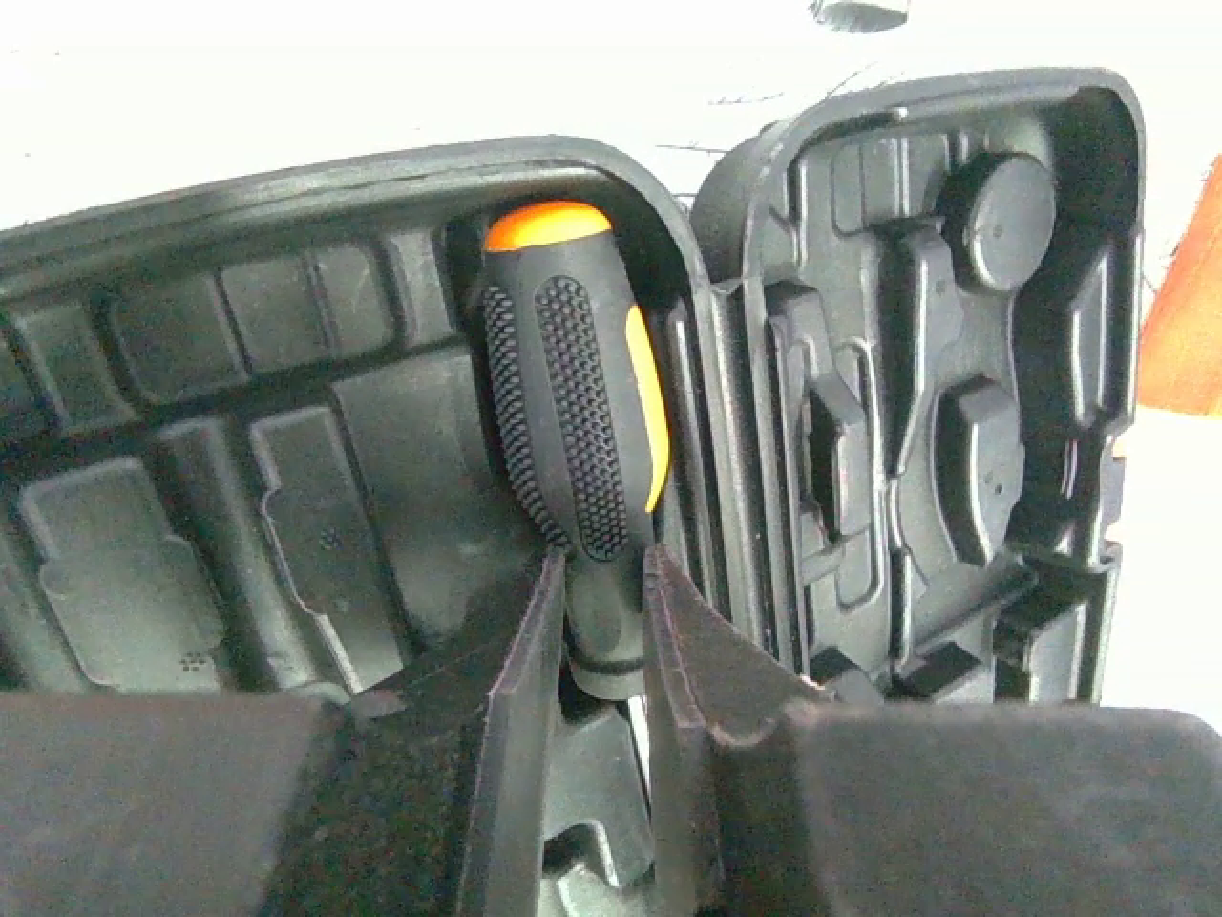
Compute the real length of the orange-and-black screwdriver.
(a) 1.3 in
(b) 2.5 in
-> (b) 2.5 in
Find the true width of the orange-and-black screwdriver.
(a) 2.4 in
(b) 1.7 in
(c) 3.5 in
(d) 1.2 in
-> (d) 1.2 in
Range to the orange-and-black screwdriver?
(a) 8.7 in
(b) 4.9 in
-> (b) 4.9 in
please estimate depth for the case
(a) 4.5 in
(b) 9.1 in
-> (a) 4.5 in
